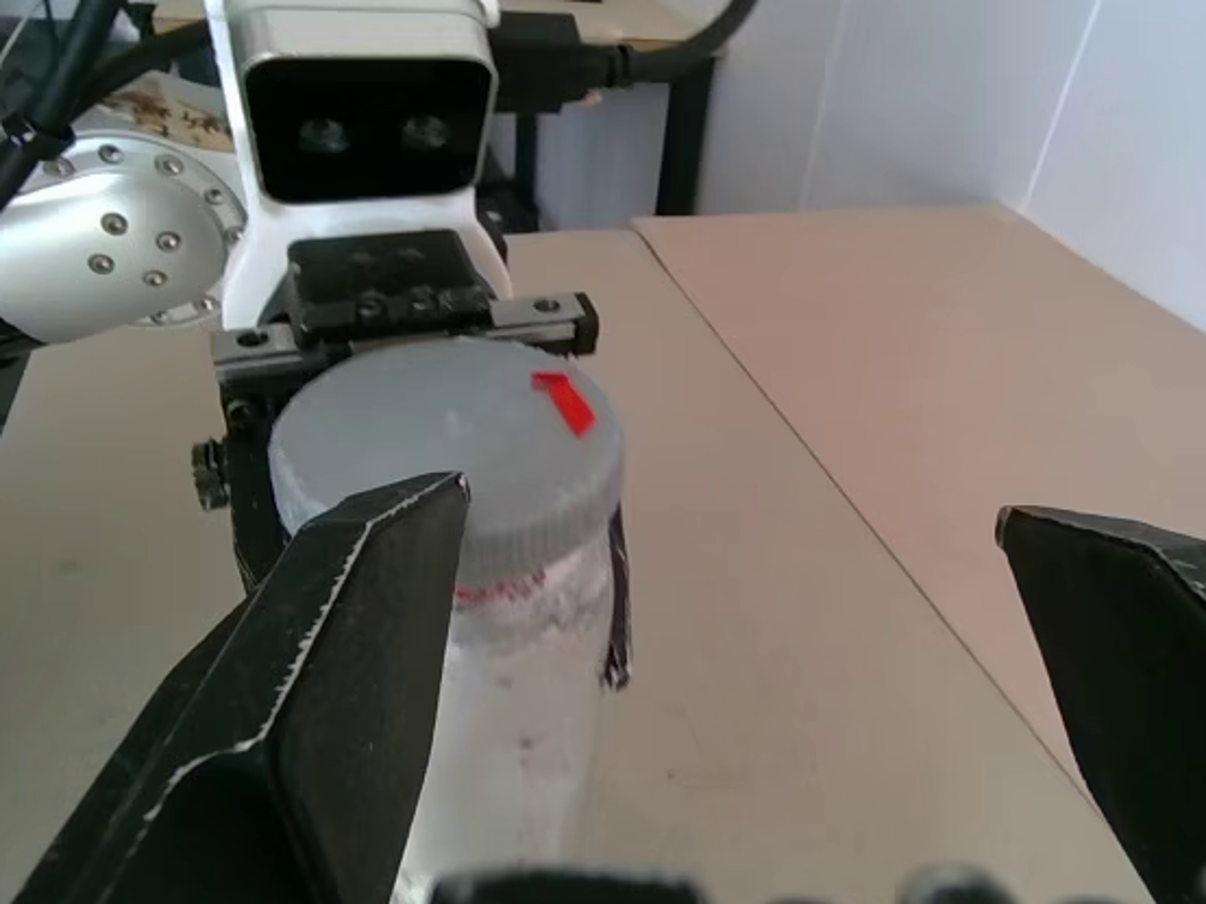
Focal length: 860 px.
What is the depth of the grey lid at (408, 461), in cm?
12.0
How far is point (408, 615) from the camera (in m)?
0.082
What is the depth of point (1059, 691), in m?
0.090
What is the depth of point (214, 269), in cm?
22.5
